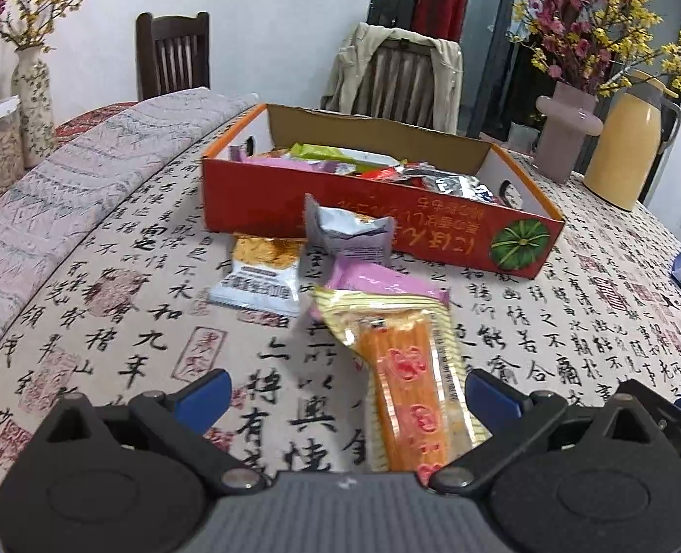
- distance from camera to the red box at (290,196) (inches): 11.5
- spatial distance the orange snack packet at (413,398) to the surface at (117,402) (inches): 6.7
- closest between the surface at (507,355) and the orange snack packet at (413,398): orange snack packet at (413,398)
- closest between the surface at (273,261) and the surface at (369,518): surface at (369,518)
